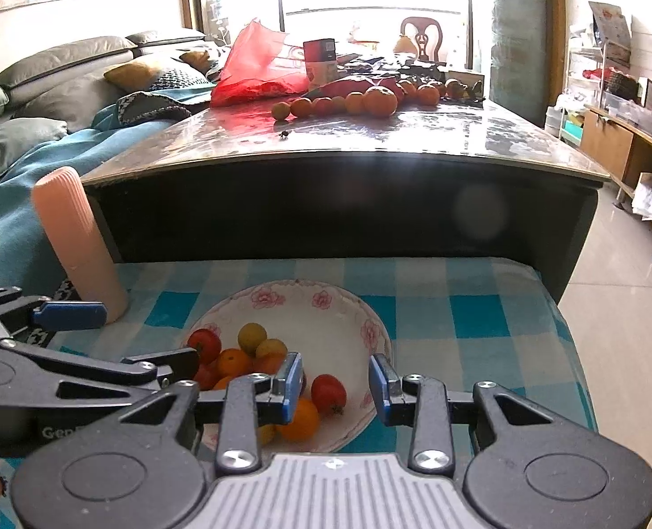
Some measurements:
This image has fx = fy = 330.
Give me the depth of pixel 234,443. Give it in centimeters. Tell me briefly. Pixel 234,443 lies at roughly 6.0cm from the camera.
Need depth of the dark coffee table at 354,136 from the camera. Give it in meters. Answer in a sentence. The dark coffee table at 354,136 appears at a camera distance of 0.330m.
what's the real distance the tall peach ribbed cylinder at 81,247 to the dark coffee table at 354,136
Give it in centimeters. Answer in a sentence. As the crow flies, the tall peach ribbed cylinder at 81,247 to the dark coffee table at 354,136 is 31.4cm.
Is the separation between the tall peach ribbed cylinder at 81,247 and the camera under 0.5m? Yes.
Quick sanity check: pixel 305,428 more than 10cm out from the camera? Yes.
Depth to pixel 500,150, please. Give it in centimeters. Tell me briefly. In this image, the depth of pixel 500,150 is roughly 28.9cm.
